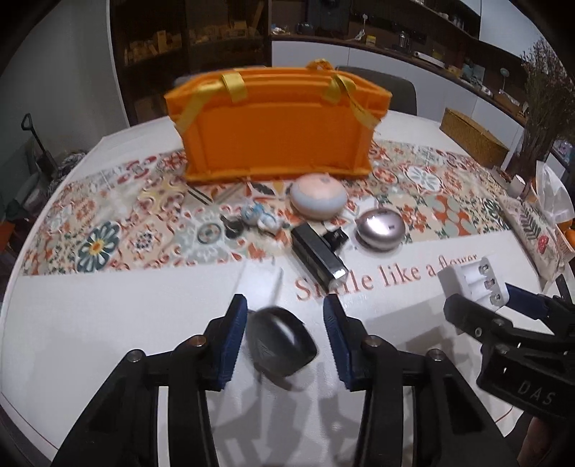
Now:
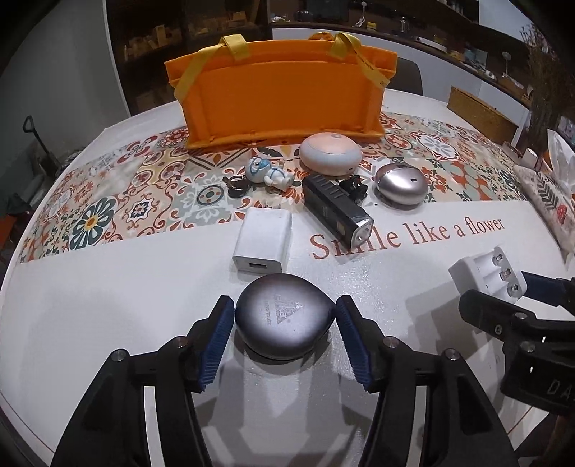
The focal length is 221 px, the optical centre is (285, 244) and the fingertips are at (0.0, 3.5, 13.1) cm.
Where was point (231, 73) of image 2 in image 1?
[229, 113]
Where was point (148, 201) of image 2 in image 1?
[151, 233]
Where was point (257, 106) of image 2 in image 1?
[252, 145]
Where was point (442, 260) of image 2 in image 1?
[411, 300]
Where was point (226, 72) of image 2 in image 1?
[224, 111]
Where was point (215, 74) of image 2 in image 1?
[213, 113]
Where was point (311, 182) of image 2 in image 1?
[298, 233]
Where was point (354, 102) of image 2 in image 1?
[344, 142]
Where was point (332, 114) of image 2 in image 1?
[323, 153]
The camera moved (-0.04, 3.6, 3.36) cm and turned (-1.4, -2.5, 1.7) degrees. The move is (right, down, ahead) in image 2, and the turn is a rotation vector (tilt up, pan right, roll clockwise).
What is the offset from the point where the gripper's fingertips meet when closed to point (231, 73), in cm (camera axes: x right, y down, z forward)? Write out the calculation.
Same point in image 1: (229, 113)
Lens distortion: too large to triangulate
Depth ≈ 19.4 cm
Right of the camera ≈ -6.2 cm
Down from the camera ≈ -19.8 cm
From the fingertips = (right, down, depth) − fingertips = (-6.2, -19.8, 19.4) − (0.0, 3.5, 13.1) = (-6.2, -23.3, 6.3) cm
Is that point where the fingertips would close? no
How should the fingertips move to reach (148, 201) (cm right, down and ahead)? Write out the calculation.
Same point in image 1: (151, 233)
Lens distortion: too large to triangulate
Depth ≈ 22.7 cm
Right of the camera ≈ -16.5 cm
Down from the camera ≈ -5.2 cm
From the fingertips = (right, down, depth) − fingertips = (-16.5, -5.2, 22.7) − (0.0, 3.5, 13.1) = (-16.5, -8.7, 9.6) cm
Is that point where the fingertips would close? no
